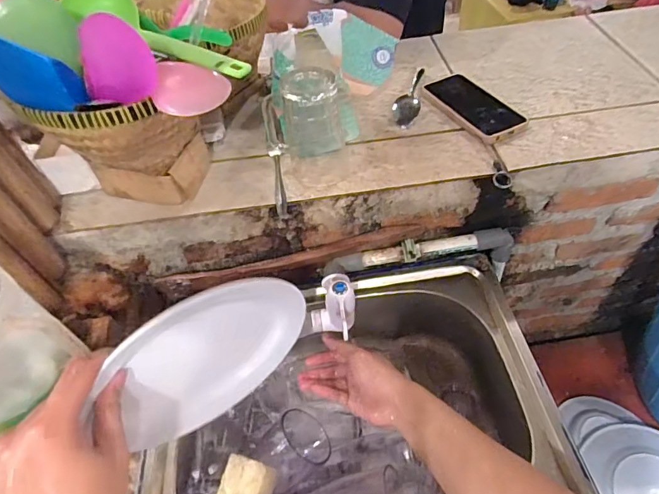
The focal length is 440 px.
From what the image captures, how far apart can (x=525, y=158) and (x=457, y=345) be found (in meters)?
0.283

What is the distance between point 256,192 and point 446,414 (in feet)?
1.155

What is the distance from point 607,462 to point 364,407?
0.477 m

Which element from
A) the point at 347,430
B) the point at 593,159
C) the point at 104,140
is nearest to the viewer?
the point at 104,140

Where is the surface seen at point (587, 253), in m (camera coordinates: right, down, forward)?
(0.427, 0.011, 0.706)

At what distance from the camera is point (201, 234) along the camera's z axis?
0.593 metres

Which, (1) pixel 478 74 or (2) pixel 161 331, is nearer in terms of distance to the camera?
(2) pixel 161 331

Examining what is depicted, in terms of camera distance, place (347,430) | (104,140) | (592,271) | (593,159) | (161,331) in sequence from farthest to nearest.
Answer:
1. (592,271)
2. (347,430)
3. (593,159)
4. (104,140)
5. (161,331)

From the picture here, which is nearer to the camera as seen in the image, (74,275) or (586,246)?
(74,275)

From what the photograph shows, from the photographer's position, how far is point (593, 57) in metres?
0.710

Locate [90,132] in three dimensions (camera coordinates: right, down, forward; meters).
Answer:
(-0.233, -0.112, 0.451)

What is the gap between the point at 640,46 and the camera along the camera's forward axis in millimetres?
727

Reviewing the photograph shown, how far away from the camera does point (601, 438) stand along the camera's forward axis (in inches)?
28.72

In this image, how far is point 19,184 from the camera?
527 mm

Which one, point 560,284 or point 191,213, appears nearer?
point 191,213

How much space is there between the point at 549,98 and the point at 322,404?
1.853 ft

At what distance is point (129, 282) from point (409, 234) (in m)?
0.393

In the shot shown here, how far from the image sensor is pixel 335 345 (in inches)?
22.95

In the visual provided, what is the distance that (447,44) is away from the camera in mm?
774

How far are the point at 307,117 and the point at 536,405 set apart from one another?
441mm

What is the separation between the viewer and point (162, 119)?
46.9cm

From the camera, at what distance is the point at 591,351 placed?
858 millimetres

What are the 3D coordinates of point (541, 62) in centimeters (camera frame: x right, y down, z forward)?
(35.0, -30.3, 71.5)
